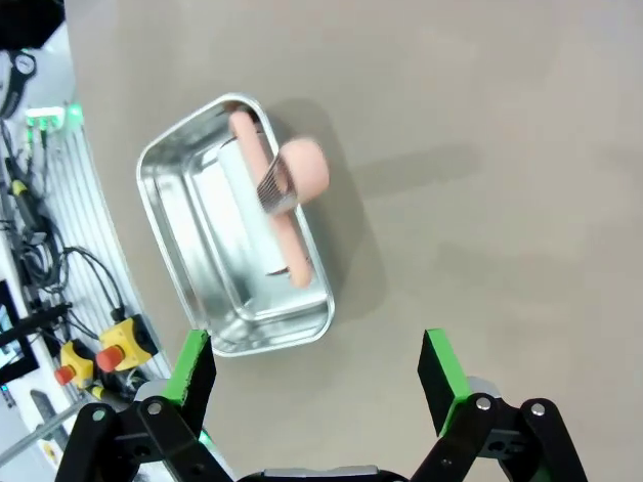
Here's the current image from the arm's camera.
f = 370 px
viewer distance to the handle at [299, 170] (metres): 0.199
shallower of the pan at [204, 254] and the surface at [568, 162]: surface at [568, 162]
the surface at [588, 154] z-depth (metres): 0.219
